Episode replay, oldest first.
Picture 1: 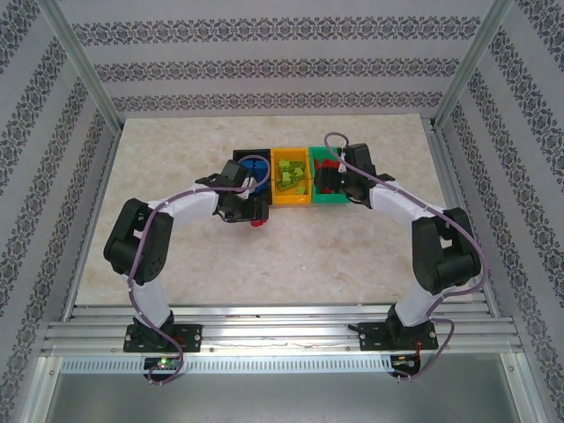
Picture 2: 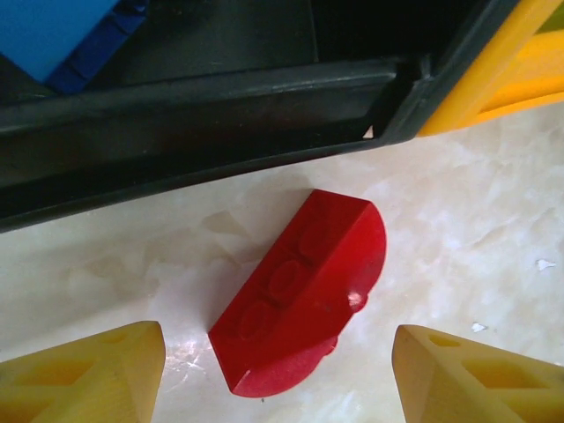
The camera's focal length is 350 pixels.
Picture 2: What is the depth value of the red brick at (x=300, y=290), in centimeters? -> approx. 9.5 cm
